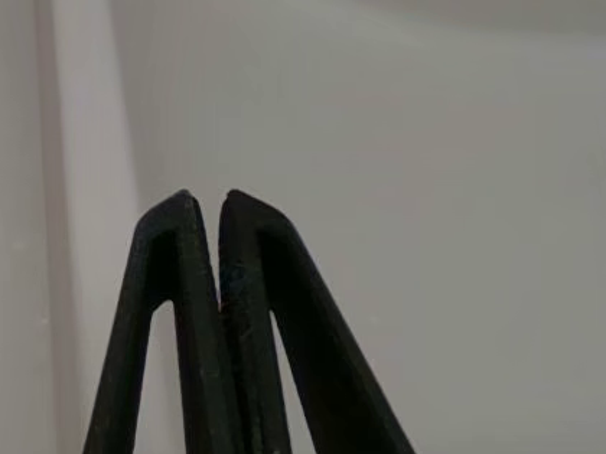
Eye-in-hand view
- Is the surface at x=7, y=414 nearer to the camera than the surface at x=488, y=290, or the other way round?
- the surface at x=7, y=414
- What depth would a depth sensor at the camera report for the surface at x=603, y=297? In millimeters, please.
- 348 millimetres
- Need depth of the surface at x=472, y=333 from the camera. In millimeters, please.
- 325 millimetres
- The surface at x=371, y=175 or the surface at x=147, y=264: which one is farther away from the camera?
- the surface at x=371, y=175
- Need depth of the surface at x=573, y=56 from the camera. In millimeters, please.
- 454 millimetres
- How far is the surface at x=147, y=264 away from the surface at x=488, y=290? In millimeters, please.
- 234 millimetres
